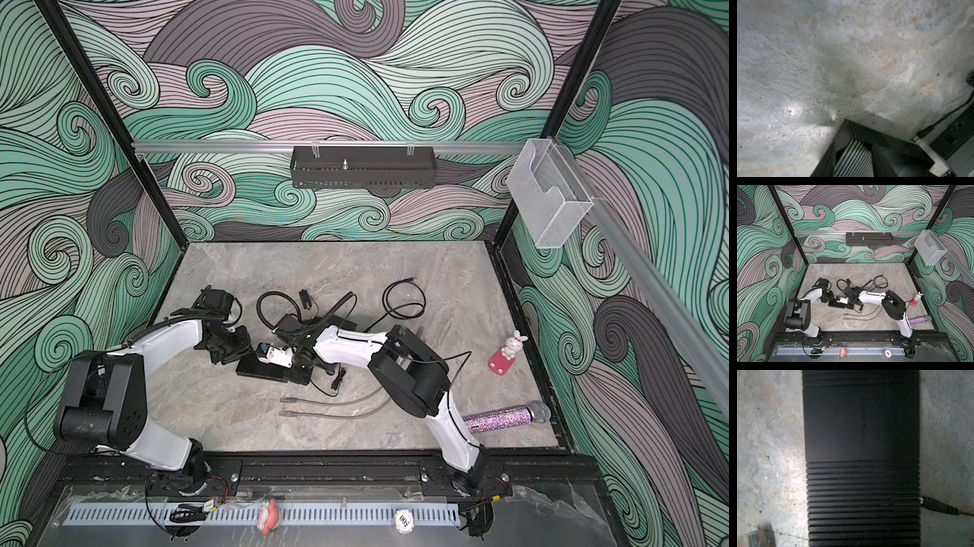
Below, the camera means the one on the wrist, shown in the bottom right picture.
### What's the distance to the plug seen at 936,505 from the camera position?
3.6 inches

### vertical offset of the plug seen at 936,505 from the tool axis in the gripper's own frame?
1.0 inches up

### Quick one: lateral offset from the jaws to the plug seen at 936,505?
2.5 inches to the right

